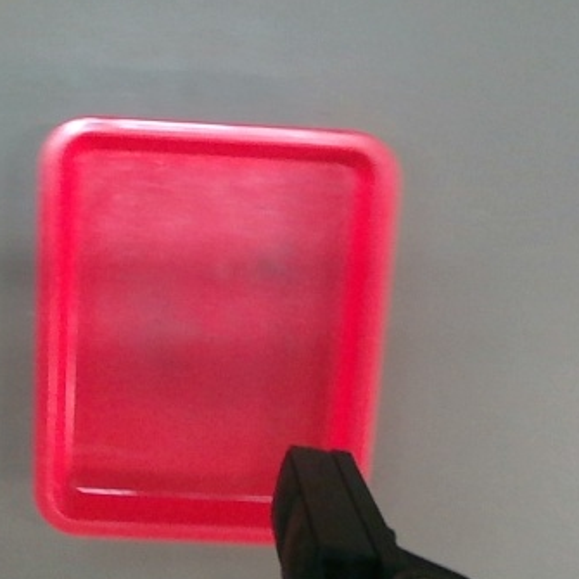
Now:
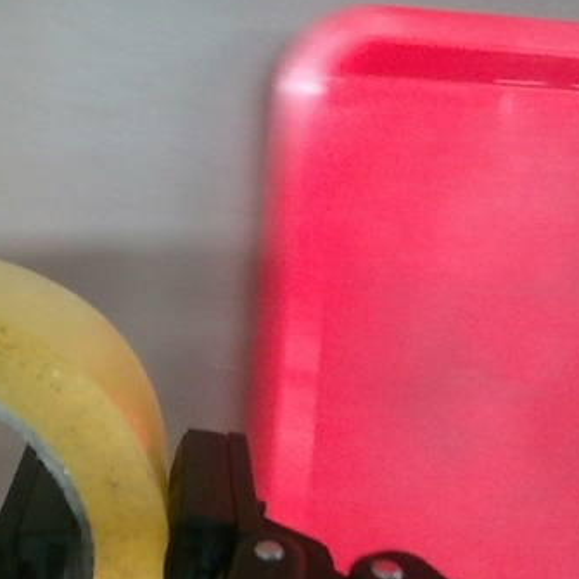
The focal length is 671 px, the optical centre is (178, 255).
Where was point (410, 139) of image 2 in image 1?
[134, 185]
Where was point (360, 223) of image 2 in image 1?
[106, 232]
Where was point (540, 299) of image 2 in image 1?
[219, 278]
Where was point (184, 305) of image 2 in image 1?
[8, 275]
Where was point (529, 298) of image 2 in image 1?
[213, 277]
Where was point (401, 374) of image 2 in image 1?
[136, 319]
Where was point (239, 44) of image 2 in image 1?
[34, 134]
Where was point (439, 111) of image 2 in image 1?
[151, 169]
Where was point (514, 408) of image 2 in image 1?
[207, 343]
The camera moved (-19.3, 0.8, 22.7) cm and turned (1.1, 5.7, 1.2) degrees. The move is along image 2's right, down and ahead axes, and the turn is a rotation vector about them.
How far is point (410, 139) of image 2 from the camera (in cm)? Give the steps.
Same point in image 1: (134, 185)
Lens distortion: small
Without the rotation = (134, 185) rotated by (-1.1, -5.7, -1.2) degrees = (65, 199)
Parallax in x = 65 - 410 = -345 px
Pixels from centre = 65 - 178 = -113 px
Depth = (focal length * move right - pixels from centre * move ahead) / parallax = (671 * (-19.3) - (-113) * 22.7) / (-345) = (-12950.3 - (-2565.1)) / (-345) = -10385.2 / (-345) = 30.1 cm
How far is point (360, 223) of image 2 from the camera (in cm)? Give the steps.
Same point in image 1: (106, 232)
Lens distortion: small
Without the rotation = (106, 232) rotated by (-1.1, -5.7, -1.2) degrees = (37, 247)
Parallax in x = 37 - 360 = -323 px
Pixels from centre = 37 - 178 = -141 px
Depth = (focal length * move right - pixels from centre * move ahead) / parallax = (671 * (-19.3) - (-141) * 22.7) / (-323) = (-12950.3 - (-3200.7)) / (-323) = -9749.6 / (-323) = 30.2 cm
